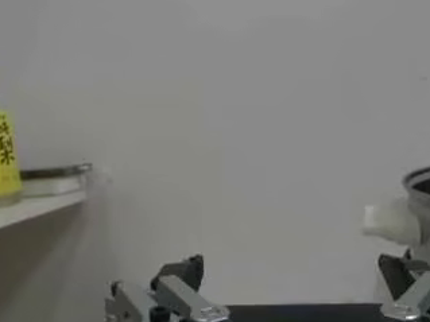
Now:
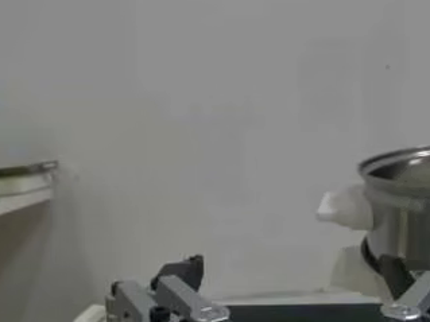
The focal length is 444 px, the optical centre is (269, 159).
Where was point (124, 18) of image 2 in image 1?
[161, 25]
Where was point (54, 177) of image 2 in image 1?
[88, 179]
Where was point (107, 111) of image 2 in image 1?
[141, 116]
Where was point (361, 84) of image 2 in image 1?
[396, 95]
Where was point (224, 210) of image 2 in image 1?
[254, 218]
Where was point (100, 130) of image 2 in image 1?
[134, 134]
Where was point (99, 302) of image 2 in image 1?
hidden
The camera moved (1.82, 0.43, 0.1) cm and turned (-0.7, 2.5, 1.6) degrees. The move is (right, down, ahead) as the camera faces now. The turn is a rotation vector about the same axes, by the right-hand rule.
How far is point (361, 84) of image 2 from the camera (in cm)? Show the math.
Same point in image 1: (396, 95)
Lens distortion: small
Corrected for the turn = (396, 95) rotated by (0.7, -2.5, -1.6) degrees = (374, 87)
Parallax in x = 374 − 361 = 13 px
Pixels from centre = 374 − 269 = 105 px
Depth = (focal length × move right − pixels from centre × move ahead) ÷ parallax = (444 × 1.82 − 105 × 0.1) ÷ 13 = (808.08 − 10.5) ÷ 13 = 797.58 ÷ 13 = 61.4 cm
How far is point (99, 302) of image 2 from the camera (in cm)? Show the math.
Same point in image 1: hidden, so can't triangulate
Estimated depth ≈ 69.7 cm
